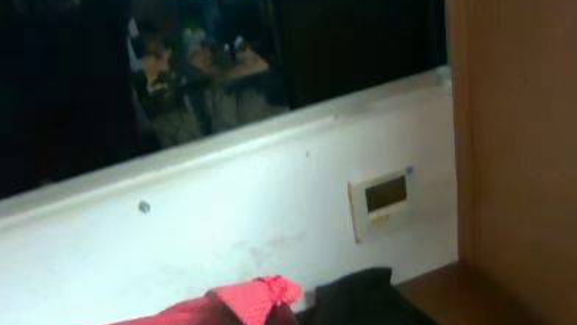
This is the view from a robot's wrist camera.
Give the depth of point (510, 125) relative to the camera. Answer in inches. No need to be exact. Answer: 30 inches.
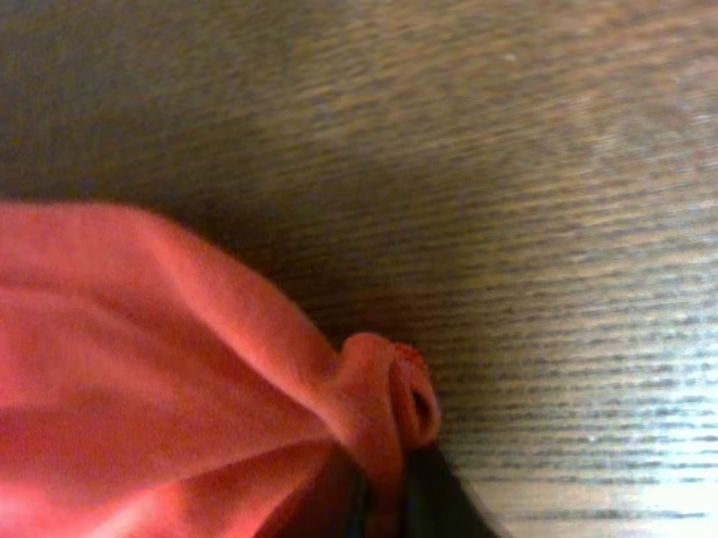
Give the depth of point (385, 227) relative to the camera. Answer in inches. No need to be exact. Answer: 4 inches.
